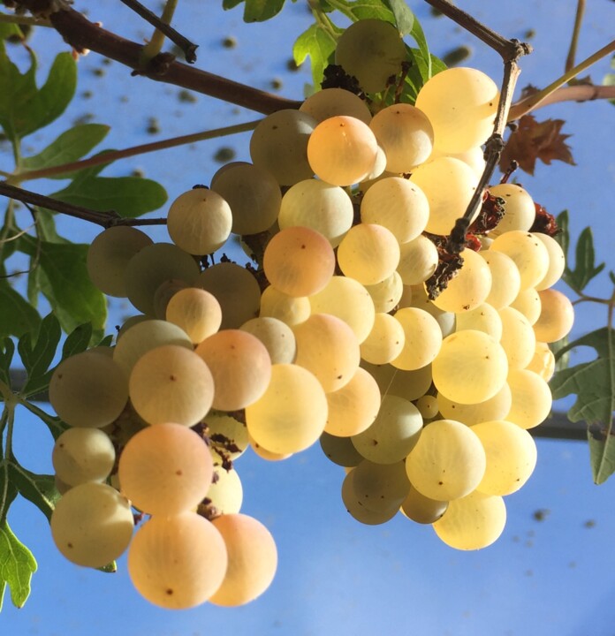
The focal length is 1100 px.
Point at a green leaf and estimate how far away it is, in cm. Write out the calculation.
Location: (115, 194)
Endpoints: (51, 194), (166, 197)
Span in pixels = √((166 − 51)² + (197 − 194)²) = 115 px
Real span ≈ 3.2 cm
Distance from the camera = focal length × real span ÷ span in pixels = 1100 × 3.2 ÷ 115 = 30.6 cm
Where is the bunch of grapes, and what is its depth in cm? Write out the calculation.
Location: (315, 338)
Endpoints: (80, 564), (496, 109)
Span in pixels = √((496 − 80)² + (564 − 109)²) = 617 px
Real span ≈ 11.4 cm
Distance from the camera = focal length × real span ÷ span in pixels = 1100 × 11.4 ÷ 617 = 20.3 cm
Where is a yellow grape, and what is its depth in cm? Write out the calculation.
Location: (178, 560)
Endpoints: (130, 575), (225, 546)
Span in pixels = √((225 − 130)² + (575 − 546)²) = 99 px
Real span ≈ 1.5 cm
Distance from the camera = focal length × real span ÷ span in pixels = 1100 × 1.5 ÷ 99 = 16.7 cm
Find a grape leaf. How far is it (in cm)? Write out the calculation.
Location: (535, 144)
Endpoints: (502, 153), (569, 136)
Span in pixels = √((569 − 502)² + (153 − 136)²) = 69 px
Real span ≈ 2.1 cm
Distance from the camera = focal length × real span ÷ span in pixels = 1100 × 2.1 ÷ 69 = 33.5 cm
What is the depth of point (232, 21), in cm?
36.9
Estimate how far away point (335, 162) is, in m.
0.20
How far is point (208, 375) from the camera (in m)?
0.17
